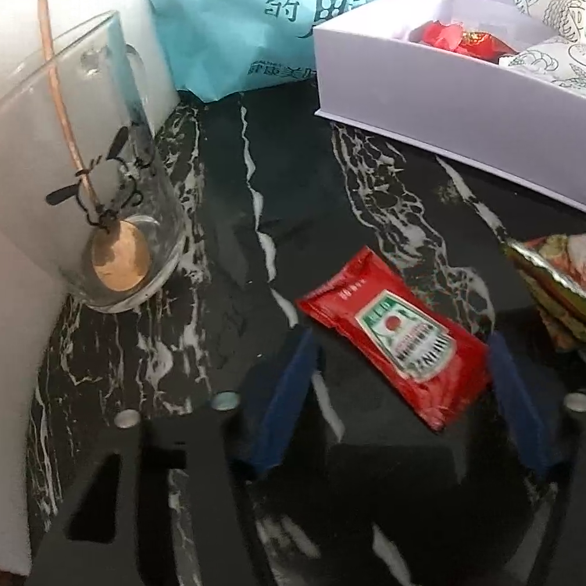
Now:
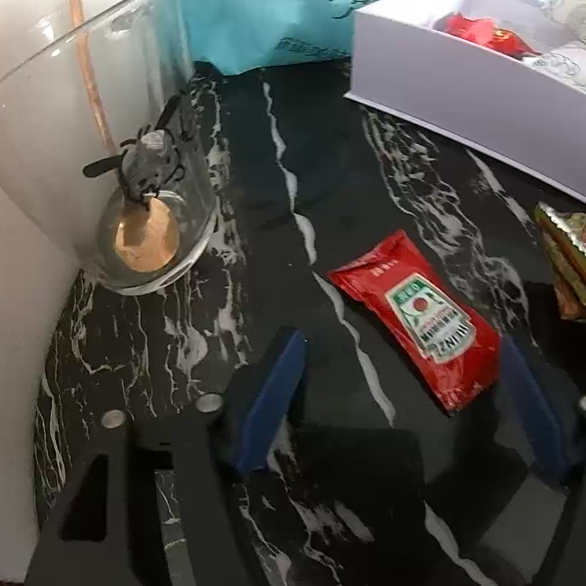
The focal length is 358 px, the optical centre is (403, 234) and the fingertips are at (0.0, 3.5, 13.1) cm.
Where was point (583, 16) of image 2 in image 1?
[561, 9]
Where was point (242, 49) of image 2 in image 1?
[217, 75]
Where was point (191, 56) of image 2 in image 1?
[173, 86]
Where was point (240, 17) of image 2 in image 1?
[211, 45]
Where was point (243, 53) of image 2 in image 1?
[218, 79]
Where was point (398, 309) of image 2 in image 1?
[370, 331]
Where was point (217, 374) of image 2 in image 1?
[181, 386]
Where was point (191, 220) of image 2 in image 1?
[164, 242]
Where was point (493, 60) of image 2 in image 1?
[462, 63]
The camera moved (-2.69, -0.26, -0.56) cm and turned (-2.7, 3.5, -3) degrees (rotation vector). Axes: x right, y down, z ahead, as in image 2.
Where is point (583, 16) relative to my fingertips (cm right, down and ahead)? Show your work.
Match in image 1: (561, 9)
Lens distortion: too large to triangulate
Depth by eye ≈ 21.8 cm
Right of the camera ≈ 14.3 cm
Down from the camera ≈ -17.2 cm
From the fingertips = (right, down, depth) - fingertips = (14.3, -17.2, 21.8) - (0.0, 3.5, 13.1) = (14.3, -20.7, 8.7) cm
Would closing now pinch that exact spot? no
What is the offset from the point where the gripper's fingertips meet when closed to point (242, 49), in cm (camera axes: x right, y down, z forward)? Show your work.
Match in image 1: (217, 75)
Lens distortion: too large to triangulate
Depth by eye ≈ 19.6 cm
Right of the camera ≈ -10.6 cm
Down from the camera ≈ -12.2 cm
From the fingertips = (right, down, depth) - fingertips = (-10.6, -12.2, 19.6) - (0.0, 3.5, 13.1) = (-10.6, -15.7, 6.5) cm
Would closing now pinch that exact spot? no
